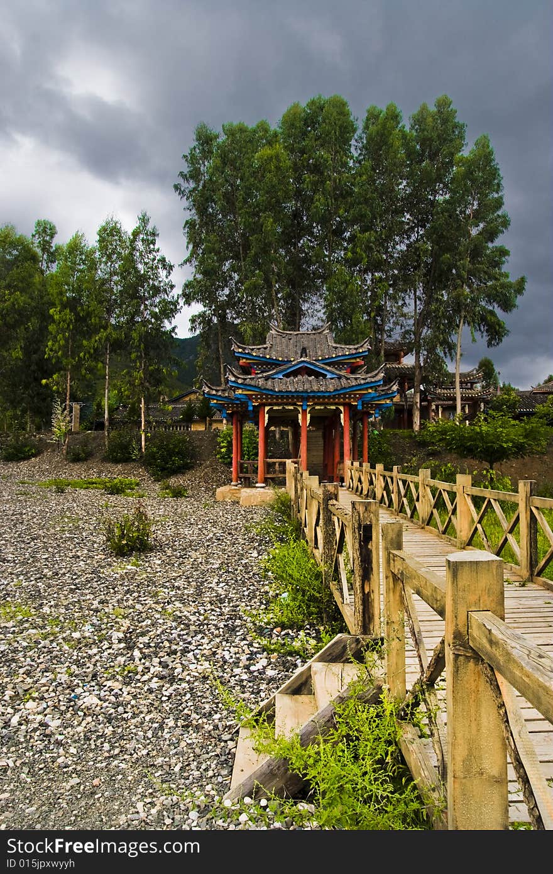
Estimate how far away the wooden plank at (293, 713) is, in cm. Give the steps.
Opposite edges: (286, 694), (286, 737)
Actual size ≈ 29.8 cm
Apparent size = 737 - 694 = 43 px
Focal length ≈ 460 px
Distance = focal length × actual size / apparent size = 460 × 29.8 / 43 = 318.8 cm
